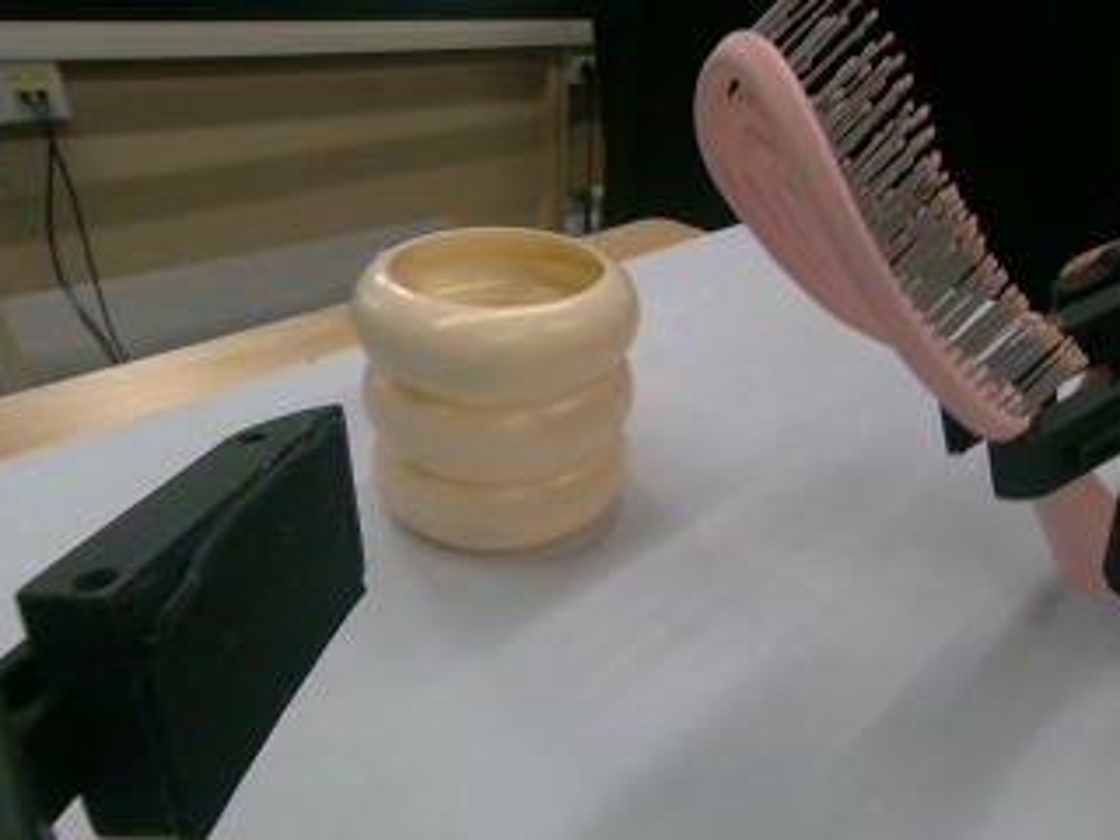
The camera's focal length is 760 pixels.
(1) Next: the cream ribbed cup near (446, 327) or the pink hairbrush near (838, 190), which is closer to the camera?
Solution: pink hairbrush
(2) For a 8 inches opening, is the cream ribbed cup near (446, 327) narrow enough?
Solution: yes
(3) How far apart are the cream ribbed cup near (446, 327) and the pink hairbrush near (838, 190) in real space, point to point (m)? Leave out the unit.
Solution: 0.141
